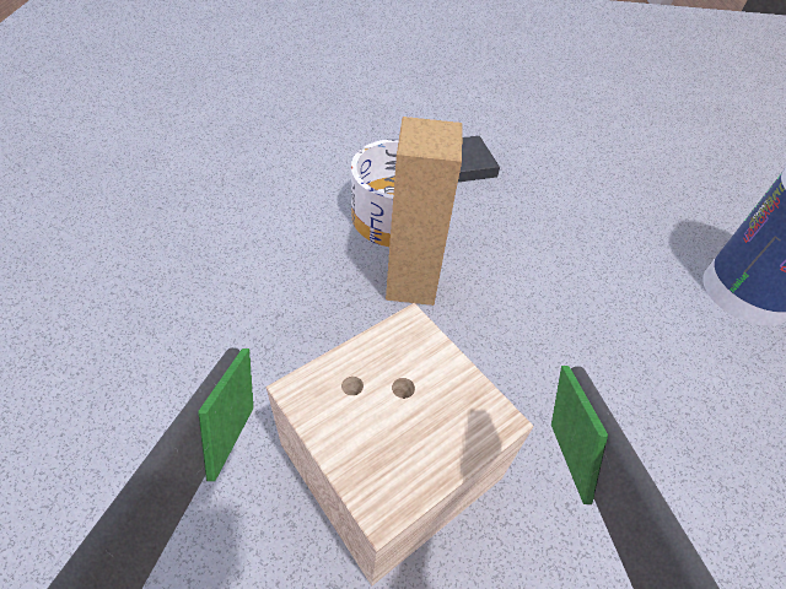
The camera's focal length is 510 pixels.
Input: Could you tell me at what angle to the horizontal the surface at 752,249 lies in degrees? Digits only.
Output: 90
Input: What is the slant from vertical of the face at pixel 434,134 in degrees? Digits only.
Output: 90
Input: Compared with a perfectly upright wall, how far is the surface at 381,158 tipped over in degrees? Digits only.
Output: 0
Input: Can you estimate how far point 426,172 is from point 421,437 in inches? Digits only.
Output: 5
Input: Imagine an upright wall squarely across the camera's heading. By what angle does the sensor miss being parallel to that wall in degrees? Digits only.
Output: 50
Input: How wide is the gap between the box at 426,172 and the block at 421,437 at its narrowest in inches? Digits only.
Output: 2
